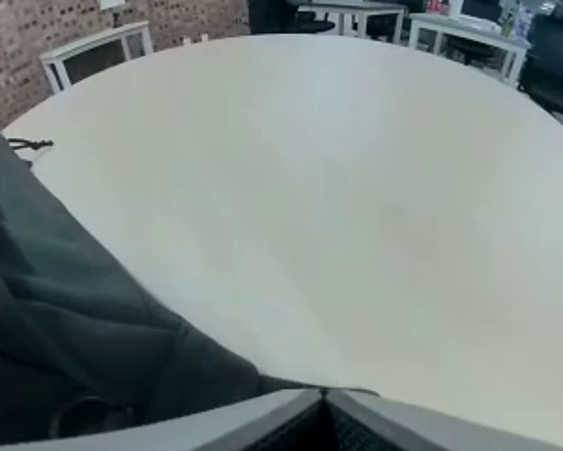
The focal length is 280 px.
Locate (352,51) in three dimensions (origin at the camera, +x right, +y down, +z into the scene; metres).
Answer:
(0.136, -0.363, 0.527)

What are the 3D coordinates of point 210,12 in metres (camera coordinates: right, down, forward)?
(-0.896, -2.495, 2.946)

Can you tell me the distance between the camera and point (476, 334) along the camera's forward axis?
125 millimetres

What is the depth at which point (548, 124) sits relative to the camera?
301 mm

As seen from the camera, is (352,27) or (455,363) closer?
(455,363)

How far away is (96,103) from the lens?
1.473 ft

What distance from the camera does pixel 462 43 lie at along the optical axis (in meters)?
2.634

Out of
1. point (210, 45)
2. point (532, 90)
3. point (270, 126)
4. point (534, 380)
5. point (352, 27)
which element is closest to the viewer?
point (534, 380)

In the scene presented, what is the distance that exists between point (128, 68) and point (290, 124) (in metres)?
0.547

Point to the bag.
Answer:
(6, 292)

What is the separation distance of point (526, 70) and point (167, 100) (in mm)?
2563

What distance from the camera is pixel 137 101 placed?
1.374 ft

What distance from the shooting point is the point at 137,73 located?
55.3 centimetres

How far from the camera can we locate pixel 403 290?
0.496 feet

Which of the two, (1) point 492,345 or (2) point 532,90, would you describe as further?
(2) point 532,90

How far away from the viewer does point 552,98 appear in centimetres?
141.0

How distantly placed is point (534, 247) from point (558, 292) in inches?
1.60

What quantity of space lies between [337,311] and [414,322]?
4.3cm
